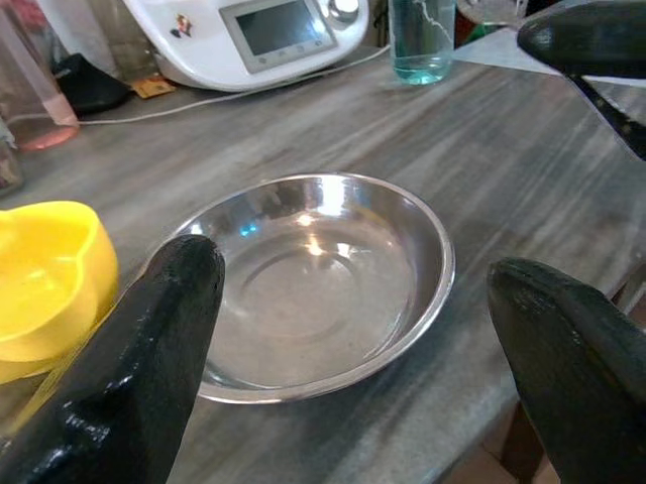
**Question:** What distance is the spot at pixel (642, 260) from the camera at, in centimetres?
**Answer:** It's about 21.1 centimetres away.

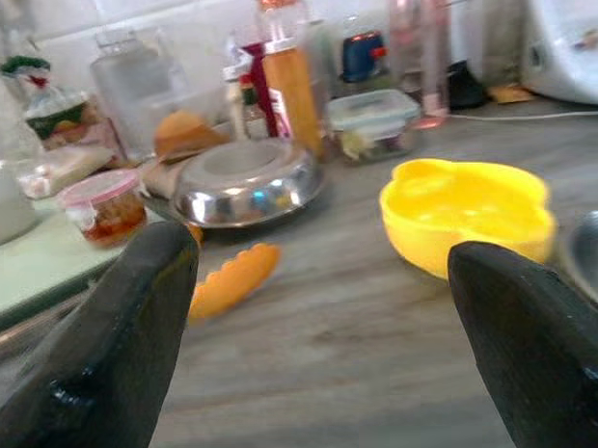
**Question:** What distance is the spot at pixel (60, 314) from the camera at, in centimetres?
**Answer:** It's about 31.5 centimetres away.

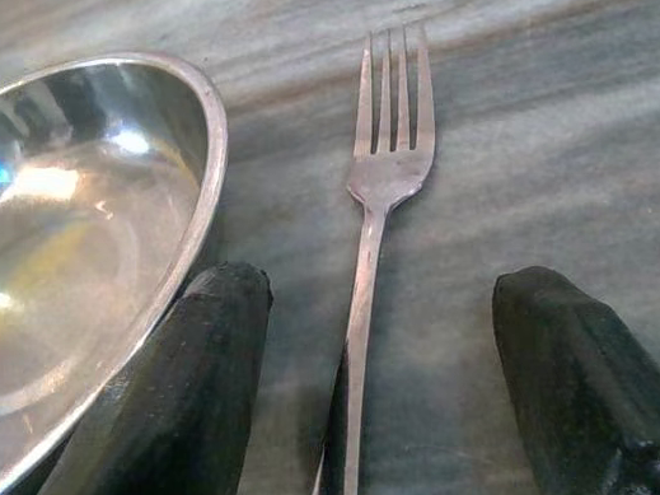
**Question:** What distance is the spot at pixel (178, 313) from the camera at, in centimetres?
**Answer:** It's about 8.2 centimetres away.

